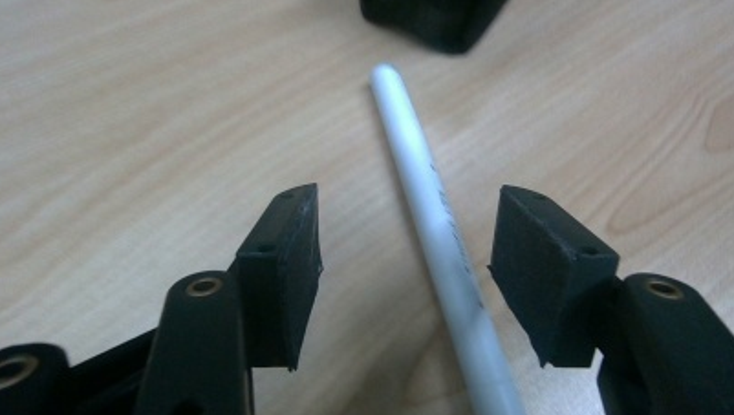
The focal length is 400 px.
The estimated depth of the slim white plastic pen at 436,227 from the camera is 12.4 centimetres.
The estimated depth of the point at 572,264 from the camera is 7.2 centimetres.
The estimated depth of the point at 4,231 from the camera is 13.6 centimetres.
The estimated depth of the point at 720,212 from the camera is 13.7 centimetres.
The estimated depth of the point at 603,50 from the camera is 17.5 centimetres.
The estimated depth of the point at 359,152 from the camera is 15.0 centimetres.
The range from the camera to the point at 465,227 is 13.5 centimetres.
